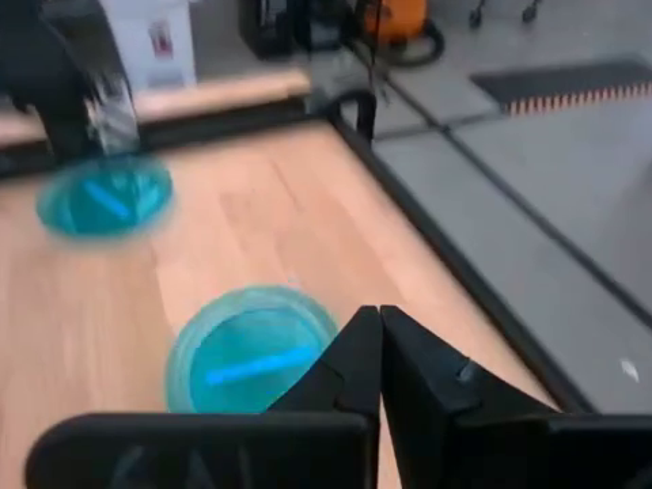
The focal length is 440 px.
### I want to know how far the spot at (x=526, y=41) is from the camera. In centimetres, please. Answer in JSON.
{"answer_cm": 345.3}

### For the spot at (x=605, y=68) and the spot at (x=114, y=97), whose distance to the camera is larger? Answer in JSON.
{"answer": "spot at (x=605, y=68)"}

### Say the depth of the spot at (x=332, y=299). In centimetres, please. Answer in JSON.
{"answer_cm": 46.3}

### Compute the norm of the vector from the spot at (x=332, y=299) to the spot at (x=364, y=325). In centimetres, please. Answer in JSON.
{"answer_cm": 37.4}

